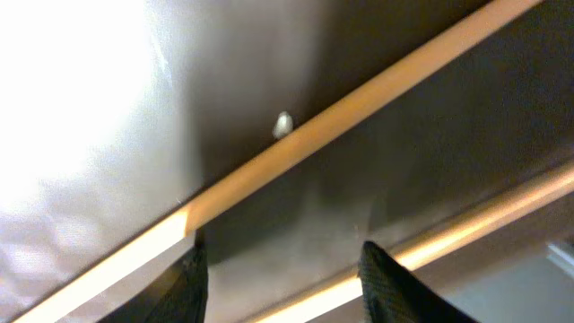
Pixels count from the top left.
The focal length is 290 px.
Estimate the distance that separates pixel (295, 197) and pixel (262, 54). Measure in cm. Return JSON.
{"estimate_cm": 4.4}
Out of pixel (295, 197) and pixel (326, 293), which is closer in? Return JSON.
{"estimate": "pixel (295, 197)"}
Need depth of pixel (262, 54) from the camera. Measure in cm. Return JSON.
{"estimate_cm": 6.4}
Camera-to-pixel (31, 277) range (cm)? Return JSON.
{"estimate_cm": 8.8}
